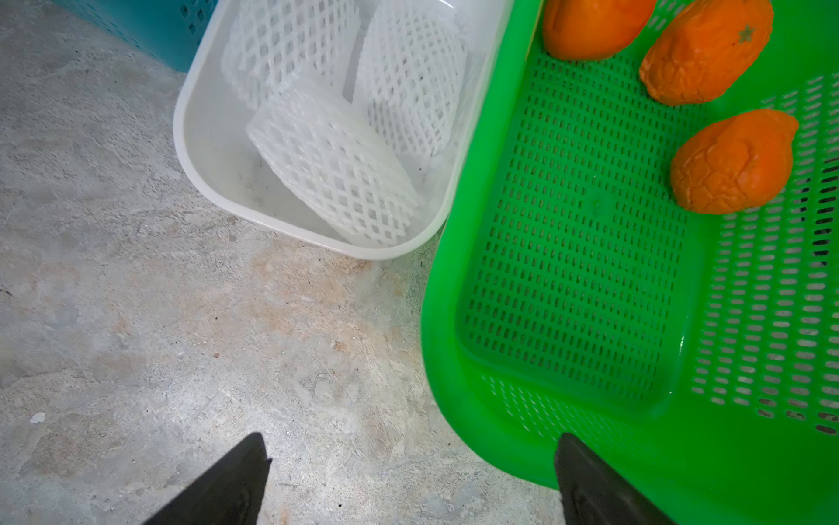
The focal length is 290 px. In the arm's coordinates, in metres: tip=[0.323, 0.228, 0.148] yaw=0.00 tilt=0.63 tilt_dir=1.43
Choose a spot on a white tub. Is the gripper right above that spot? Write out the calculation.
White tub: pixel (190, 150)
Where the gripper would land: (389, 378)
Gap right in the image ≈ -0.116 m
Gap up in the image ≈ 0.125 m
Image right, in the arm's axes = (cos(yaw), sin(yaw)) = (cos(0.00), sin(0.00)) = (1.000, 0.000)
Image up, in the arm's axes = (-sin(yaw), cos(yaw)) = (0.000, 1.000)
Move = gap right · image right + gap up · image up = -0.116 · (1.000, 0.000) + 0.125 · (0.000, 1.000) = (-0.116, 0.125) m
Target = tip + move = (0.323, 0.228) + (-0.116, 0.125) = (0.207, 0.353) m
Distance to move = √((-0.116)² + 0.125²) = 0.171 m
Lined up (within 0.02 m)? 0.171 ≥ 0.02, so no
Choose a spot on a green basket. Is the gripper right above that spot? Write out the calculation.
Green basket: pixel (453, 409)
Where the gripper would land: (389, 378)
Gap right in the image ≈ 0.025 m
Gap up in the image ≈ 0.000 m
Image right, in the arm's axes = (cos(yaw), sin(yaw)) = (cos(0.00), sin(0.00)) = (1.000, 0.000)
Image up, in the arm's axes = (-sin(yaw), cos(yaw)) = (0.000, 1.000)
Move = gap right · image right + gap up · image up = 0.025 · (1.000, 0.000) + 0.000 · (0.000, 1.000) = (0.025, 0.000) m
Target = tip + move = (0.323, 0.228) + (0.025, 0.000) = (0.348, 0.228) m
Distance to move = √(0.025² + 0.000²) = 0.025 m
Lined up (within 0.02 m)? 0.025 ≥ 0.02, so no
